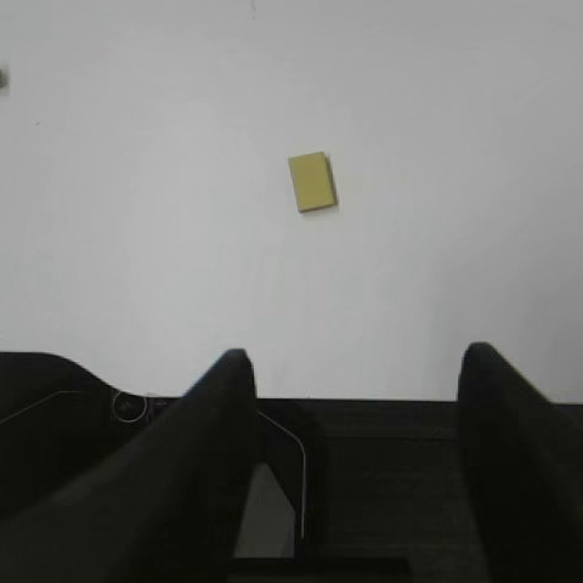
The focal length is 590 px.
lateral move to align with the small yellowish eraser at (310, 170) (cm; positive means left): +2.4
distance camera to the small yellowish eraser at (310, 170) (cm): 33.7
